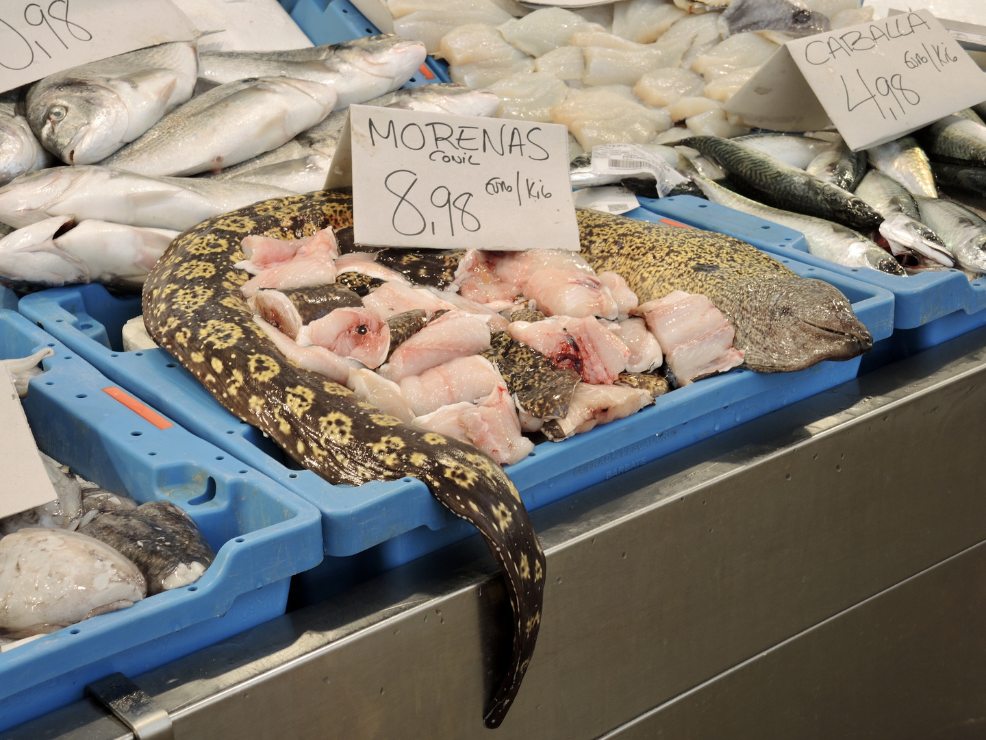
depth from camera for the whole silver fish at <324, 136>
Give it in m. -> 1.43 metres
